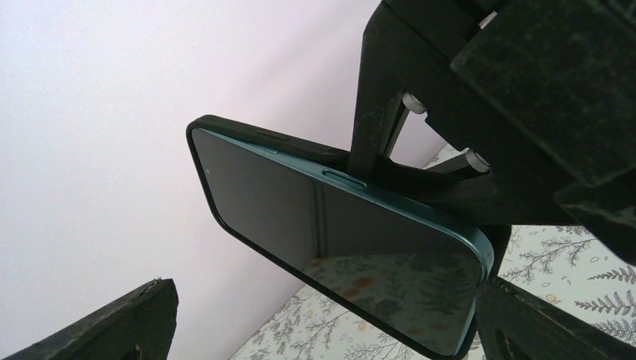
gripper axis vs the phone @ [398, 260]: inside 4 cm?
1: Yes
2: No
1: Yes
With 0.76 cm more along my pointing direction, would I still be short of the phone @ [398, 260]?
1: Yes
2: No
1: Yes
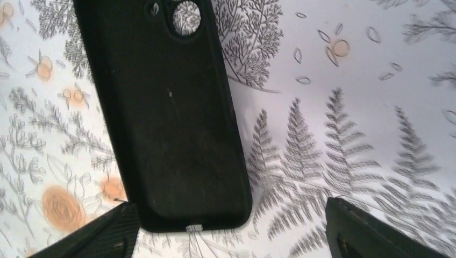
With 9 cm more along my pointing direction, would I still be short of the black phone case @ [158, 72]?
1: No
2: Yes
1: No
